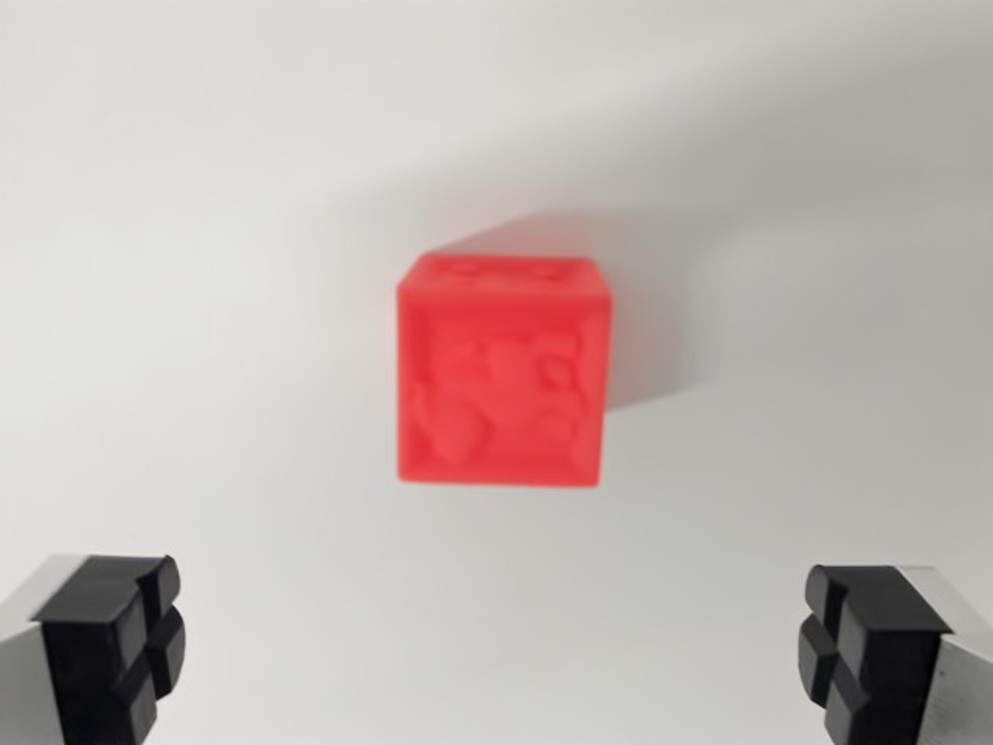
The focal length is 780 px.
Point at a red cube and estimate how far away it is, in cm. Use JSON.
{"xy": [505, 334], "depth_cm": 19.7}
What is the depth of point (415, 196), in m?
0.234
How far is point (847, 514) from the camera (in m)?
0.265
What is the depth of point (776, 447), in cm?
25.8
